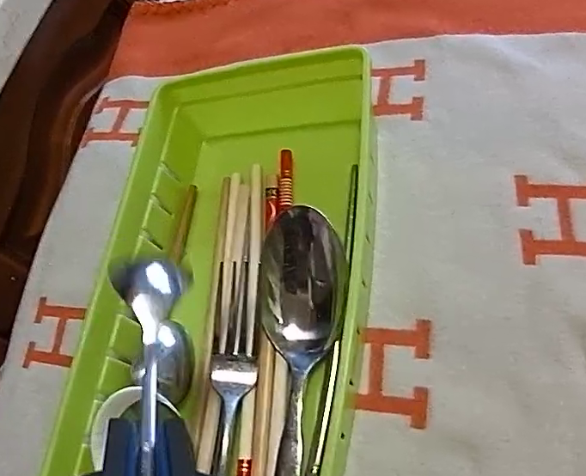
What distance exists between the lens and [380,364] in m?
0.207

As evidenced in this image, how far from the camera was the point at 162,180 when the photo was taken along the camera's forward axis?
25.8 cm

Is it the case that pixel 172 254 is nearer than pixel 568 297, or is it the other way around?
pixel 568 297

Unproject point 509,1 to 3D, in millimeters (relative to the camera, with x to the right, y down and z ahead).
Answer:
(140, -142, 280)

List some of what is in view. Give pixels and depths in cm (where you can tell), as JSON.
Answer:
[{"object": "thin metal spoon", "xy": [149, 358]}, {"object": "fork", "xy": [232, 340], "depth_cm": 22.4}, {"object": "big steel spoon", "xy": [299, 288], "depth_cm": 20.5}, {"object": "green tray", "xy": [347, 73], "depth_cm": 24.5}]

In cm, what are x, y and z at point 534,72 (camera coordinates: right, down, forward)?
(13.3, -8.8, 25.1)

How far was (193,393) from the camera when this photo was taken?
222 millimetres

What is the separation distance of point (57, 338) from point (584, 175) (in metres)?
0.280

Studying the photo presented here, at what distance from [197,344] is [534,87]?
0.704 feet

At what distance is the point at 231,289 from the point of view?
0.238m

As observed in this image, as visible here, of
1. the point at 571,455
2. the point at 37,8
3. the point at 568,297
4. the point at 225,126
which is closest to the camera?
the point at 571,455

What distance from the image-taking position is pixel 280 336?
0.665 feet

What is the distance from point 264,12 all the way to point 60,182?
213 millimetres

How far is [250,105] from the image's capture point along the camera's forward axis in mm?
271

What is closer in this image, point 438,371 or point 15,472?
point 438,371

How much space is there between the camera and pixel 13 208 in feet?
1.140

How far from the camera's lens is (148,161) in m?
0.251

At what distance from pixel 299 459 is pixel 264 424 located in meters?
0.021
